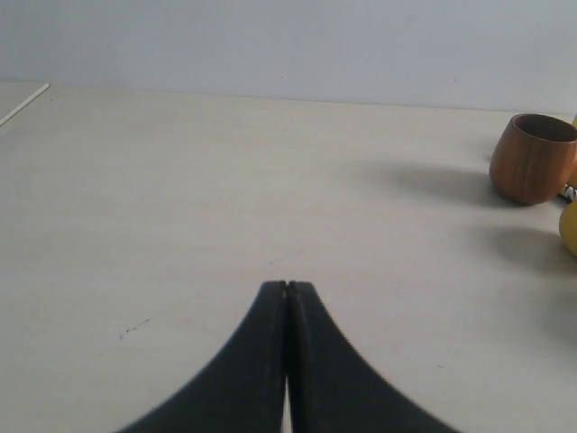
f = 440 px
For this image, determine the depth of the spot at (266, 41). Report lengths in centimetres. Estimated at 61.7 cm.
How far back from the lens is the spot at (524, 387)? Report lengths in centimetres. Around 29.5 cm.
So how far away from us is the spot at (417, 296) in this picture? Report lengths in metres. 0.355 m, roughly.
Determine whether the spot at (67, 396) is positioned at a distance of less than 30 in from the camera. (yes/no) Yes.
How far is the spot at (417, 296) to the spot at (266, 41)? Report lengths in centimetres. approx 41.5 cm
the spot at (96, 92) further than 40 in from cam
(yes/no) No.
